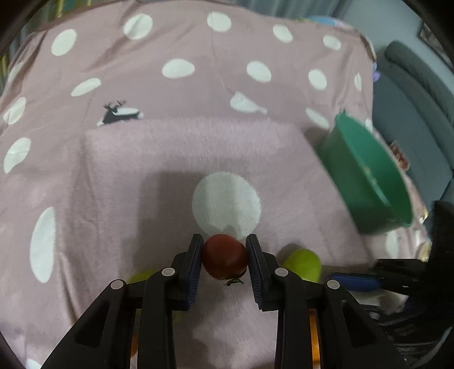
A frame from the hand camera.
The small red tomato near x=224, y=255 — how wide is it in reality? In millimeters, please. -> About 31 millimeters
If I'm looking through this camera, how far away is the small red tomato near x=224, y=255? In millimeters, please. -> About 102 millimeters
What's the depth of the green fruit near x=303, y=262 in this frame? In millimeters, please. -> About 129 millimeters
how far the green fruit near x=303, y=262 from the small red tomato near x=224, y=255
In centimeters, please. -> About 7.4 centimeters
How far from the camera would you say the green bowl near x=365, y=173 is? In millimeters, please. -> About 140 millimeters
